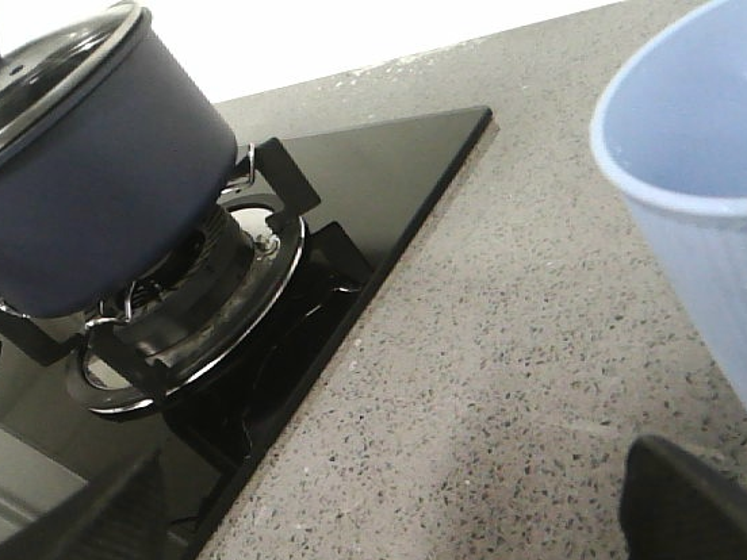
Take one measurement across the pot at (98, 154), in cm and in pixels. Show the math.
Physical size ~ 13.1 cm
Edge pixels: (1, 61), (146, 270)
Size in pixels = sqrt((146 - 1)**2 + (270 - 61)**2) = 254 px
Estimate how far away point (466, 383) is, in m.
0.263
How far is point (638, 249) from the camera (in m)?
0.266
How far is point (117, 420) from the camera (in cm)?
36.2
